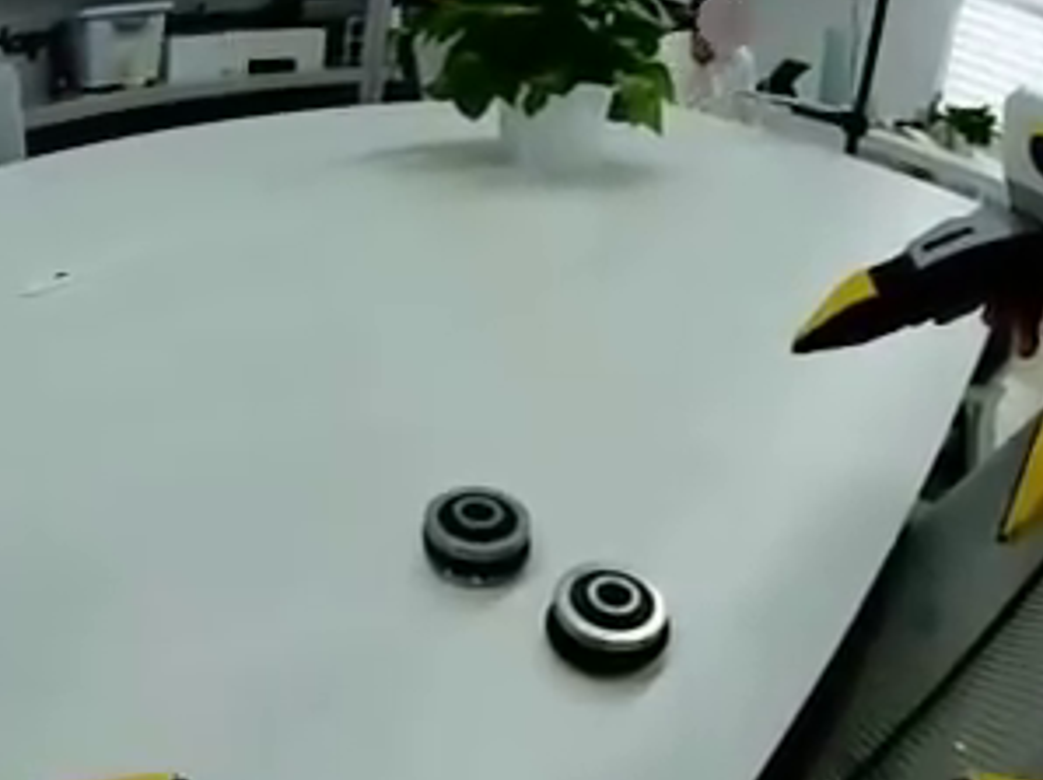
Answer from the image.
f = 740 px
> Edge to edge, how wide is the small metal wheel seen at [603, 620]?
0.043 m
